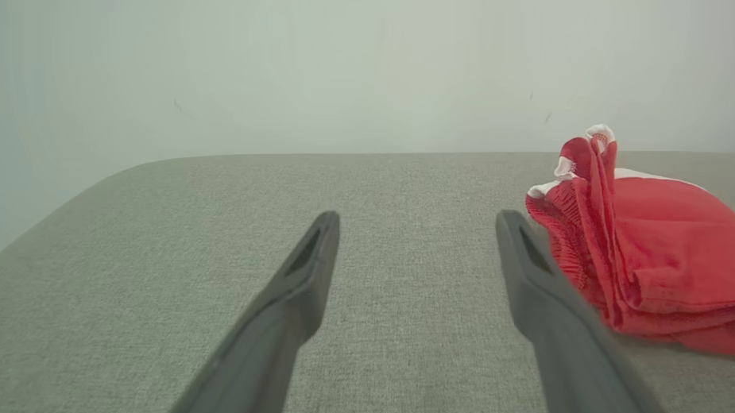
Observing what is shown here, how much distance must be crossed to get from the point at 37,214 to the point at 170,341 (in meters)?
0.708

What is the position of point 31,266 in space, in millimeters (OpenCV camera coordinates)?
(-272, 49, 330)

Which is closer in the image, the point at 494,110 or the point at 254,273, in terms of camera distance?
the point at 254,273

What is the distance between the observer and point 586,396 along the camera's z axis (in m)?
0.058

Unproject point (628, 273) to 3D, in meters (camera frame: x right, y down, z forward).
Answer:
(0.150, 0.039, 0.200)

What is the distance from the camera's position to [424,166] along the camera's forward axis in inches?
16.86

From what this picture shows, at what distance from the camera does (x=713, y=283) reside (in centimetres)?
18.5

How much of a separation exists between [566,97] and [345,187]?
0.439m

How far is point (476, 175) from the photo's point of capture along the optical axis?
39.8 cm

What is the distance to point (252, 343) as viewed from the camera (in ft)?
0.226

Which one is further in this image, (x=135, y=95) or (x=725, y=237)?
(x=135, y=95)

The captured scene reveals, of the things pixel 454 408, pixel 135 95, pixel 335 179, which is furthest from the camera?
pixel 135 95

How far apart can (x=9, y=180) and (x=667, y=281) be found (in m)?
0.963

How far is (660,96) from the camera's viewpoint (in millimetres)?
582

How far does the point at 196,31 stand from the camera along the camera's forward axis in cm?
59.1

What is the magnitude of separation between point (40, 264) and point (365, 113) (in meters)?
0.450

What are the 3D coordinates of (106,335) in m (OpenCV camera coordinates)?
(-0.163, 0.081, 0.252)

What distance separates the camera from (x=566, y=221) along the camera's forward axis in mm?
255

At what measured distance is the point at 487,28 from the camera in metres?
0.562

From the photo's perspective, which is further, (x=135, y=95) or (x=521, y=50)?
(x=135, y=95)

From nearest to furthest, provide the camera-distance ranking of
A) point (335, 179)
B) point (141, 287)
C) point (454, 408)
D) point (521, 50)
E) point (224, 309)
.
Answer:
point (454, 408), point (224, 309), point (141, 287), point (335, 179), point (521, 50)

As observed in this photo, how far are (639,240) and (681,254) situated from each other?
0.024 metres

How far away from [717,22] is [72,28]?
985 mm
